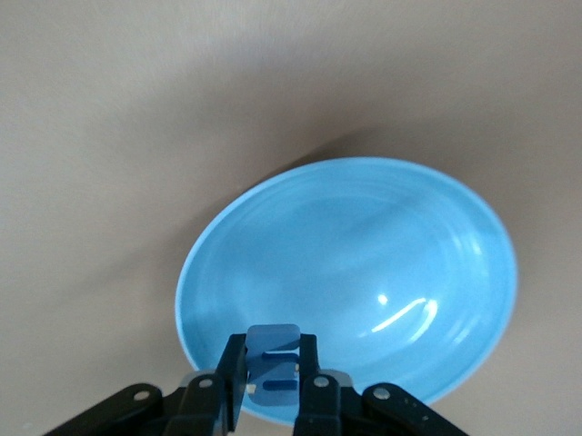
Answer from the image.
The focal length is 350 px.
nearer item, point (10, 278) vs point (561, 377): point (10, 278)
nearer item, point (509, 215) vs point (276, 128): point (276, 128)
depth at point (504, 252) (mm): 194
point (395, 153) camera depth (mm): 188
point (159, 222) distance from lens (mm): 197
